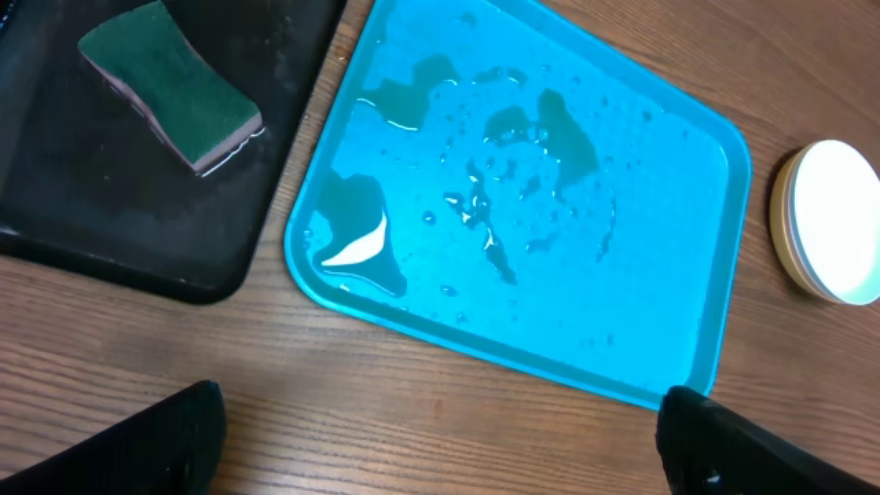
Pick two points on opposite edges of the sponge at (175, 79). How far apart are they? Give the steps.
Physical size ≈ 5.0 cm
Opposite edges: (140, 112), (200, 57)
Apparent size = sqrt((200 - 140)^2 + (112 - 57)^2) = 81 px
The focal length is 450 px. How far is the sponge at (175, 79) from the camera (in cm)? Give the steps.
Depth = focal length * physical size / apparent size = 450 * 5.0 / 81 = 27.8 cm
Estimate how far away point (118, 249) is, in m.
0.28
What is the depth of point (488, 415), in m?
0.36
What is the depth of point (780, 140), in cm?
50.9
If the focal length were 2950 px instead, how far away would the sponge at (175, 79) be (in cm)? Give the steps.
Depth = focal length * physical size / apparent size = 2950 * 5.0 / 81 = 182.1 cm
